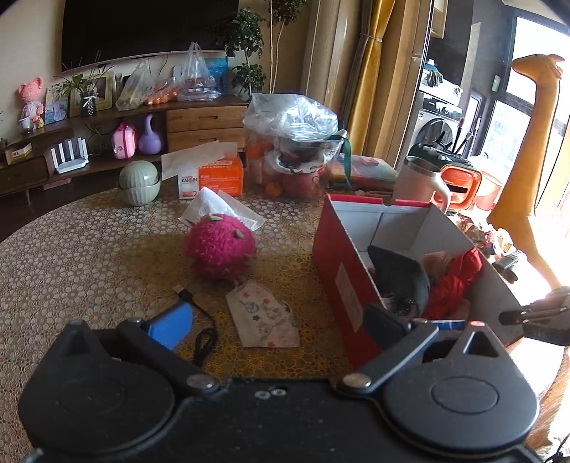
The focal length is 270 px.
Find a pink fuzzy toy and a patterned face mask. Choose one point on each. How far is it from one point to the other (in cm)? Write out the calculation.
Pink fuzzy toy: at (221, 249), depth ≈ 32.3 cm
Patterned face mask: at (264, 313), depth ≈ 32.3 cm
Offset in the image plane ≈ 9.6 cm
Depth offset = 32.3 - 32.3 = 0.0 cm
Total distance = √(offset in the image plane² + depth offset²) = √(9.6² + 0.0²) = 9.6 cm
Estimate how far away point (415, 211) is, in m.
0.407
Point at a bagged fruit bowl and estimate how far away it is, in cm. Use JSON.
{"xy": [292, 150], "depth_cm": 48.6}
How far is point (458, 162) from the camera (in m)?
0.541
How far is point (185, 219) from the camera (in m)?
0.464
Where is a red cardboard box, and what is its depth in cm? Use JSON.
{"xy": [342, 281], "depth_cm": 30.7}
